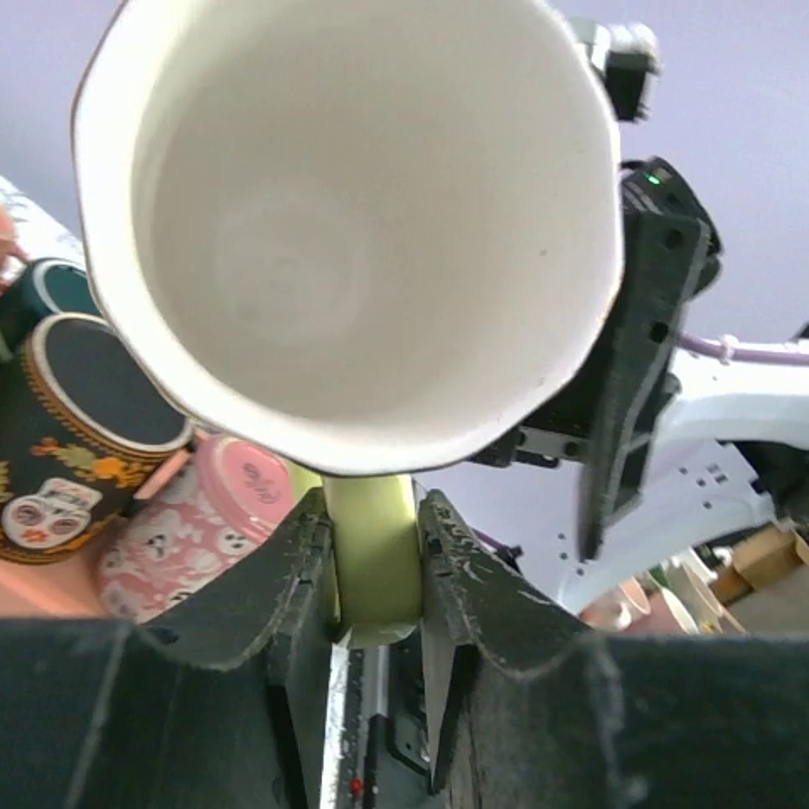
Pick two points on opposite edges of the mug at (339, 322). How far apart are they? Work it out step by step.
Actual span ≈ 7.9 cm
Endpoints: (112, 322), (602, 322)
Apparent span = 602 − 112 = 490 px
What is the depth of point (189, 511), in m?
0.412
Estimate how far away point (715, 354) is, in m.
0.456
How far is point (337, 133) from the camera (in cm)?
14.2
